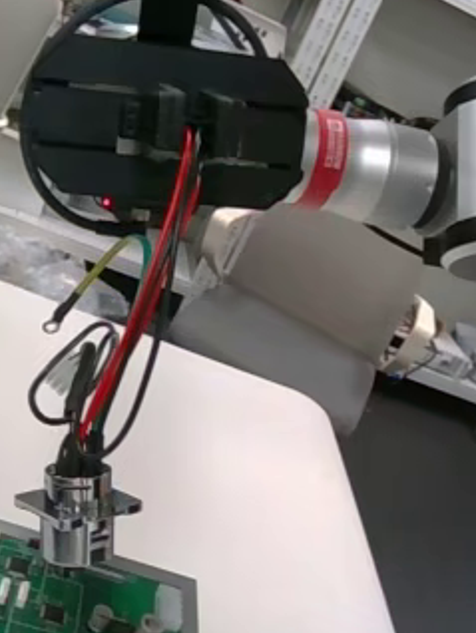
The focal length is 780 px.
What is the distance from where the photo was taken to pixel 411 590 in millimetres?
2002

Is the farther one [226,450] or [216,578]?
[226,450]

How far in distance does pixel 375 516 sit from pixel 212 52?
2.075m

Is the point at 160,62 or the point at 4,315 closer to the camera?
the point at 160,62

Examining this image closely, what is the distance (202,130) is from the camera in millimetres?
327

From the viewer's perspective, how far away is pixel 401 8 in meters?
2.859

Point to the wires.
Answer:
[144, 291]

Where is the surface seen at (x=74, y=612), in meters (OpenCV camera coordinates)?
(-0.081, 0.148, 0.381)

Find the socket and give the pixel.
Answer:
[80,518]

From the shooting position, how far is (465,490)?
2637 mm

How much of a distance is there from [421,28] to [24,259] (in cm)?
171.1

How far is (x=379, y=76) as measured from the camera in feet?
9.687

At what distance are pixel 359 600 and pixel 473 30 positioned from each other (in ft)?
8.716

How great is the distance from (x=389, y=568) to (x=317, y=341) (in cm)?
63.2

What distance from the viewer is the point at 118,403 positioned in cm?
85.6

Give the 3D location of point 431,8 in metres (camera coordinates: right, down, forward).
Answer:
(0.695, -1.110, 2.871)

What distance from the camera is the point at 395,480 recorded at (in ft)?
8.169

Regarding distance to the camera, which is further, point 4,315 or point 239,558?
point 4,315

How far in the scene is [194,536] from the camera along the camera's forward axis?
721 mm
